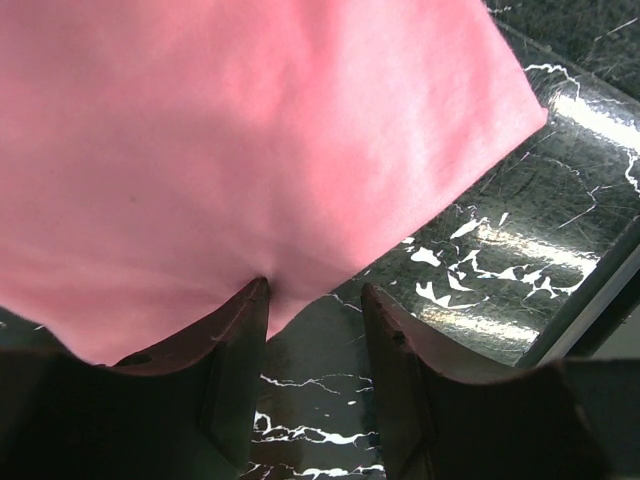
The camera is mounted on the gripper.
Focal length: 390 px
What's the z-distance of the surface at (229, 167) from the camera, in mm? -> 116mm
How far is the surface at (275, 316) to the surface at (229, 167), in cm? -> 6.6cm
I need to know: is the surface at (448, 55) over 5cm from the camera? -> yes
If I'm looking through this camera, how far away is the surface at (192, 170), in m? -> 0.117m
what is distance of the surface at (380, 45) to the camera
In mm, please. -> 103mm
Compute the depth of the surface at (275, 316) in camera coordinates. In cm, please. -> 15.6cm
